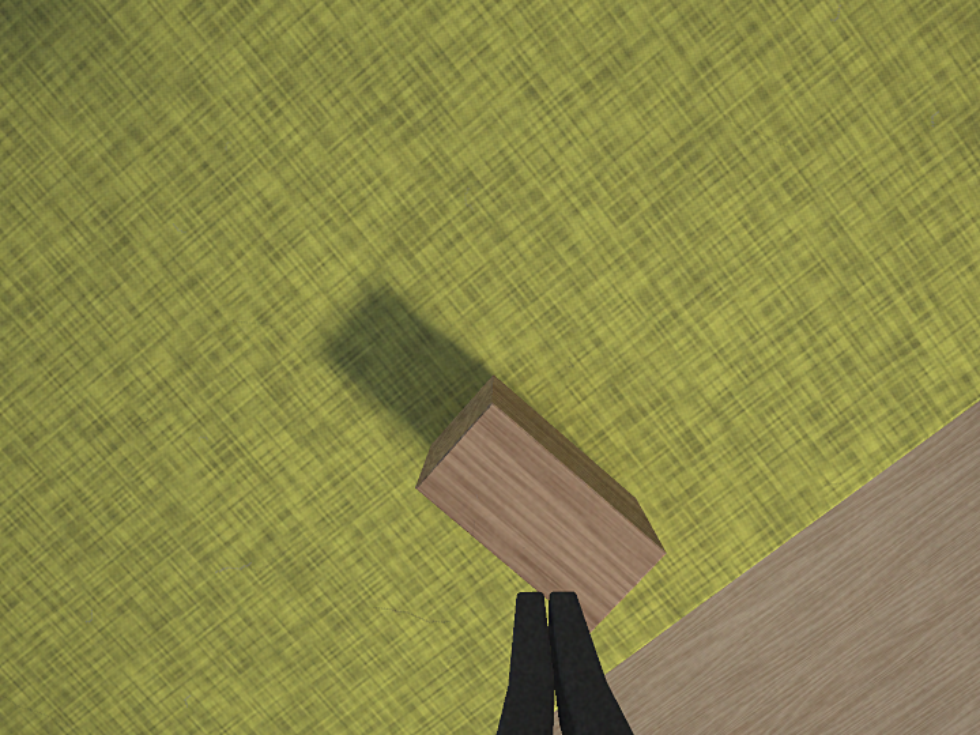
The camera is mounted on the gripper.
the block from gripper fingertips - 11.2cm.
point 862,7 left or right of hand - Right.
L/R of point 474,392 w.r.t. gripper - Left.
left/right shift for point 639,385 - Right 4.9cm.
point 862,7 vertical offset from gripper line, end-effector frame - Up 9.9cm.
